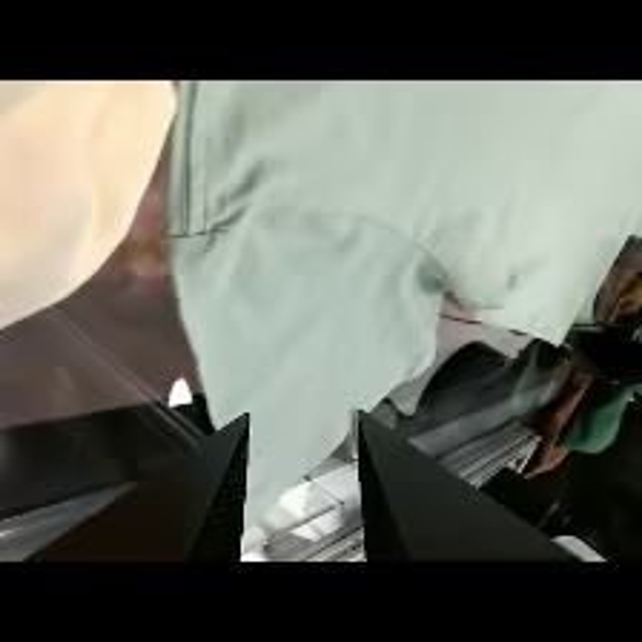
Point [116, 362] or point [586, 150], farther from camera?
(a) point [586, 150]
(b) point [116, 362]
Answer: (a) point [586, 150]
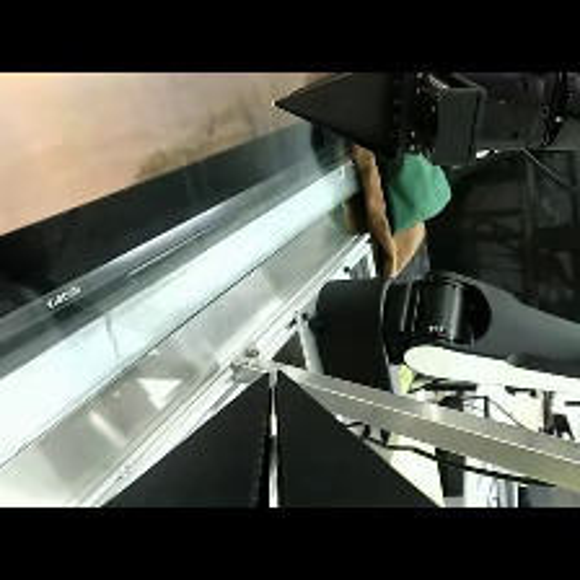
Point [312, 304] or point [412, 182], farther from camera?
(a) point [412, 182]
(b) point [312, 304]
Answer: (a) point [412, 182]
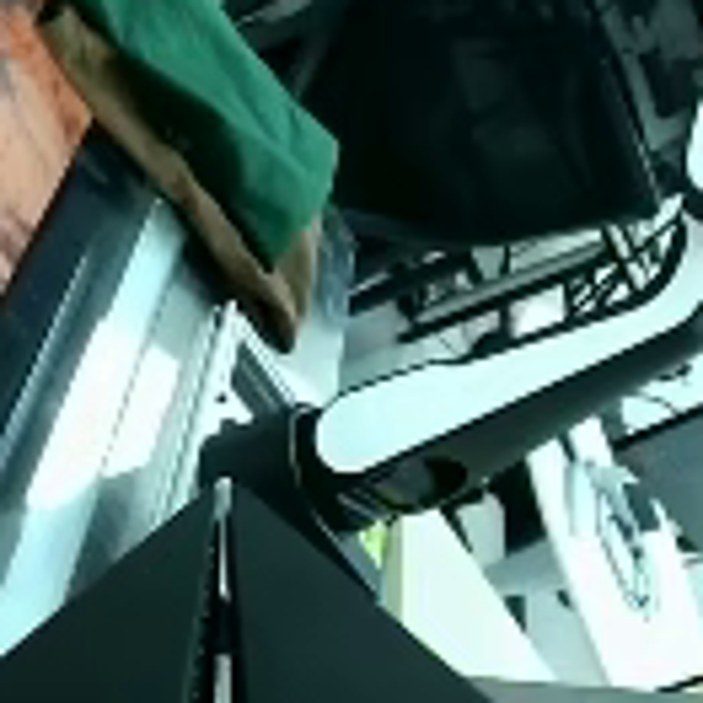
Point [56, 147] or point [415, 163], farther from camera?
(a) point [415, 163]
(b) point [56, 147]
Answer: (a) point [415, 163]
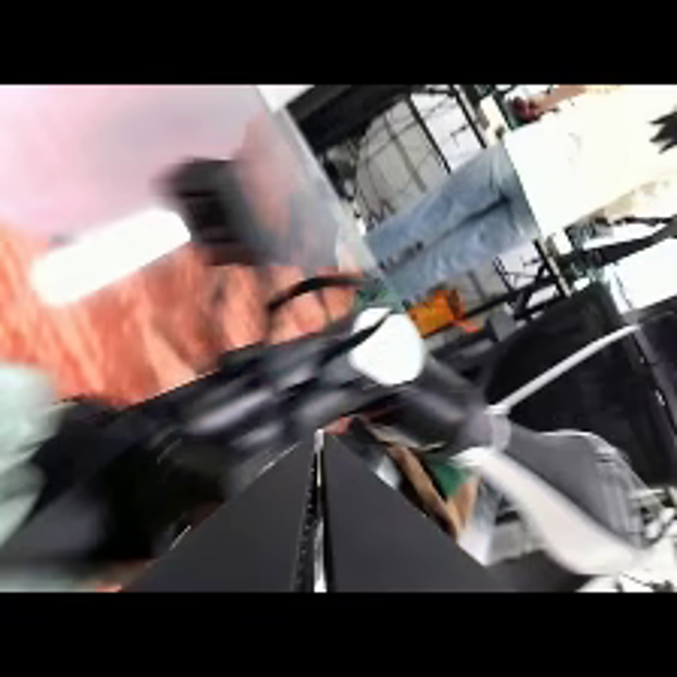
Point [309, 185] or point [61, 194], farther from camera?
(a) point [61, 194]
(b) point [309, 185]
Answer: (b) point [309, 185]
